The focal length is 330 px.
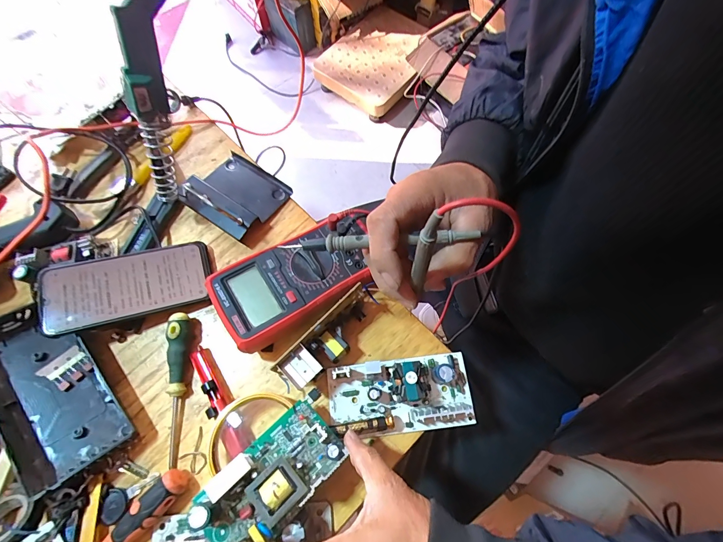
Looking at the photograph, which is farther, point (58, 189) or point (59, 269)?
point (58, 189)

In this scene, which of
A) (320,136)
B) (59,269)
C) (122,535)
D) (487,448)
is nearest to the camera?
(122,535)

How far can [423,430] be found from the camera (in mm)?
340

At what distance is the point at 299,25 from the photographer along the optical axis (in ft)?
4.04

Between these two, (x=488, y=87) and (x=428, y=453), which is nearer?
(x=488, y=87)

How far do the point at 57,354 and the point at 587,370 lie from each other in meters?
0.54

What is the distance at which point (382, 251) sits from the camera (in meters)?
0.22

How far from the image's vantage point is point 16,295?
15.38 inches

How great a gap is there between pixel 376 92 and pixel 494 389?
1.03 m

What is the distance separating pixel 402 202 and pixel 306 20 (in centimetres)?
134.9

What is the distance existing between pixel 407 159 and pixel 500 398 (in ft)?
3.17

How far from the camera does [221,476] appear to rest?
0.27 metres

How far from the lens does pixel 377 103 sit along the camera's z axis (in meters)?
1.13

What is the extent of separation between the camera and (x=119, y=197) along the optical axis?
423 millimetres

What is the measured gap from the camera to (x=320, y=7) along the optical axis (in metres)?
1.20

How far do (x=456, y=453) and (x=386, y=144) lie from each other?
103.5 cm

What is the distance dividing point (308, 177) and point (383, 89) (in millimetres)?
397

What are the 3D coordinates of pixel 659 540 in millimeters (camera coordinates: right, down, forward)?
(195, 177, 220)

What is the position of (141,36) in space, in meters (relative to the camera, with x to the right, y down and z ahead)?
(-0.214, -0.228, 0.326)

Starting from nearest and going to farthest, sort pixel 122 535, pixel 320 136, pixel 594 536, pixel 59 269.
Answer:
pixel 594 536
pixel 122 535
pixel 59 269
pixel 320 136

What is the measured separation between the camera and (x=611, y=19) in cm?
19.3

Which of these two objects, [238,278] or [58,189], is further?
[58,189]

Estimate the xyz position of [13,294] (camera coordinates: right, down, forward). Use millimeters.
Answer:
(-405, 27, 390)
